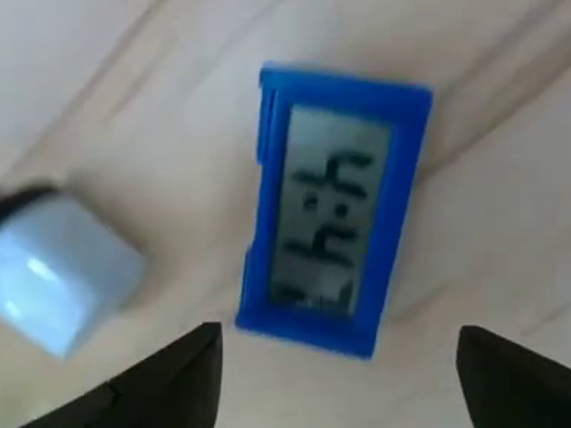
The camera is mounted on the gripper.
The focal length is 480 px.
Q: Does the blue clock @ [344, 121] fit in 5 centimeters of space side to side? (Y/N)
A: Y
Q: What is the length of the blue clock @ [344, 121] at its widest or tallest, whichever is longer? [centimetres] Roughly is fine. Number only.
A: 6
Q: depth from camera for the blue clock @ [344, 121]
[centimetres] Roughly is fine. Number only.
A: 10
